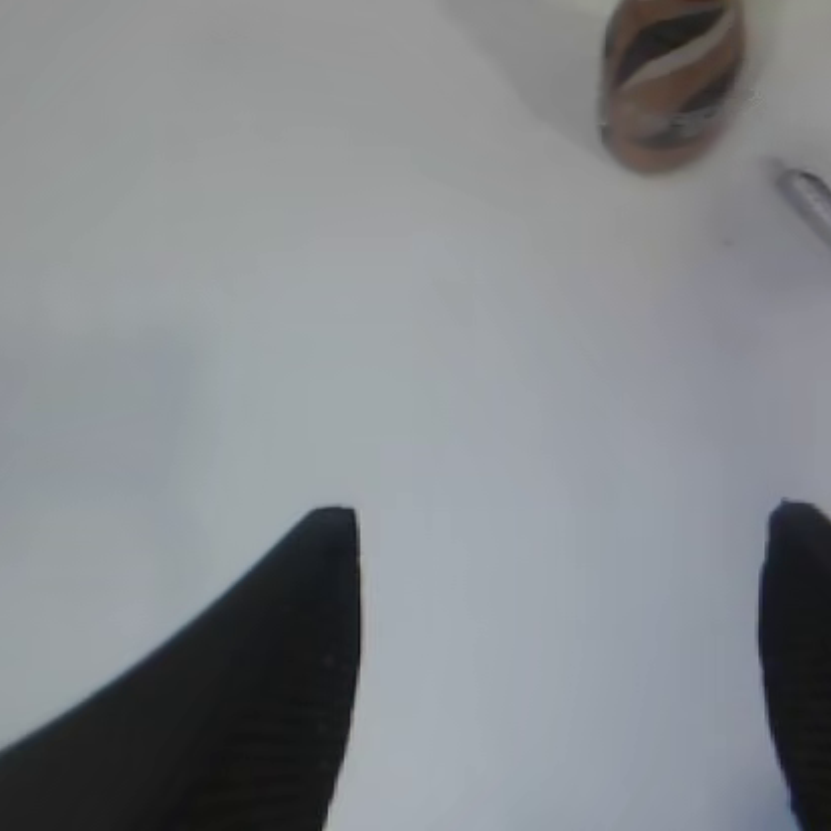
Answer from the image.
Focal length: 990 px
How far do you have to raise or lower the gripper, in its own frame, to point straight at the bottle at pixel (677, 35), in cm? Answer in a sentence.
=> For the arm to point straight at the bottle at pixel (677, 35), its up/down shift in the gripper's own frame is 4 cm up.
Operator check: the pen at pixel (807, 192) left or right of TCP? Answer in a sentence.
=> For alignment with the pen at pixel (807, 192), the direction of travel is right.
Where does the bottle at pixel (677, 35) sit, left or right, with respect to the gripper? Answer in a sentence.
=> Relative to the end effector, the bottle at pixel (677, 35) falls on the right.
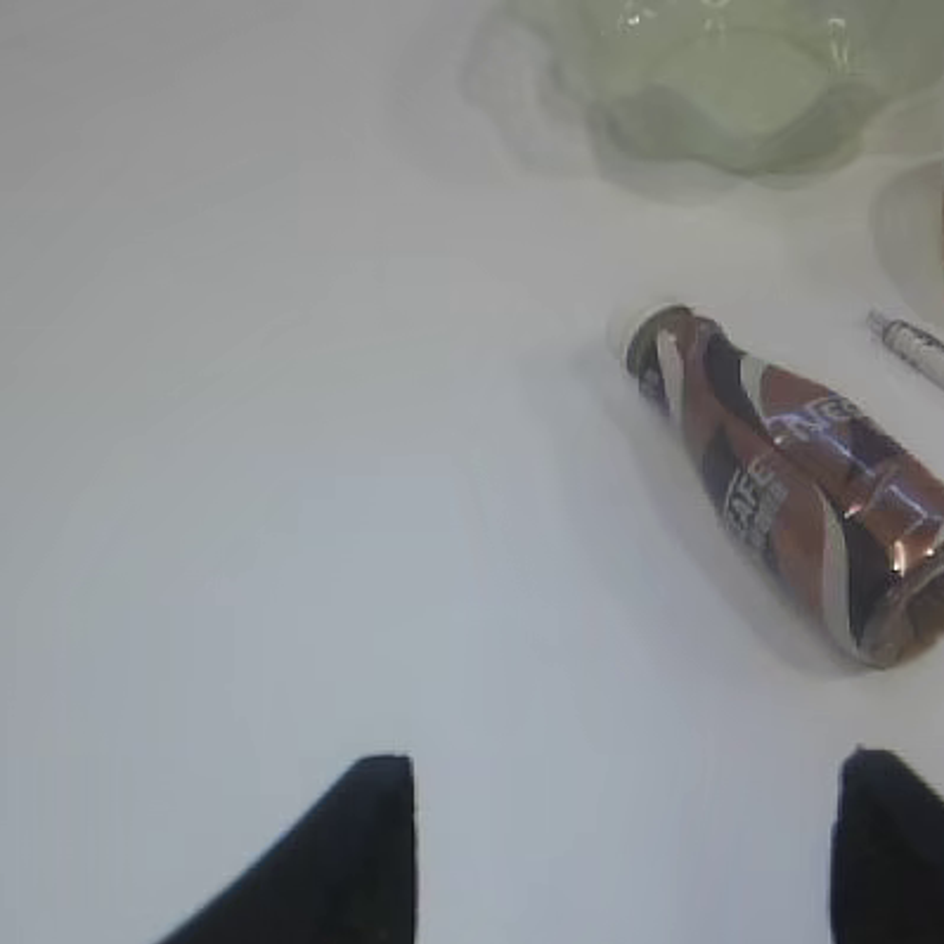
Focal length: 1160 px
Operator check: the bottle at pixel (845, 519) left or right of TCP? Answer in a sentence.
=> For alignment with the bottle at pixel (845, 519), the direction of travel is right.
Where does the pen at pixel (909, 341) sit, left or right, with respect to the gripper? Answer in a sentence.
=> Relative to the end effector, the pen at pixel (909, 341) falls on the right.
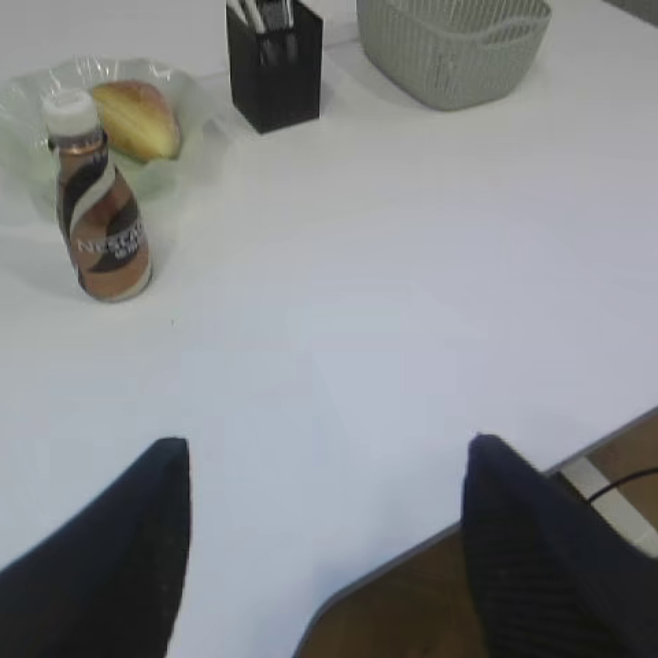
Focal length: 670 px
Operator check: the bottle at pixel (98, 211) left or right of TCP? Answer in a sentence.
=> For alignment with the bottle at pixel (98, 211), the direction of travel is left.
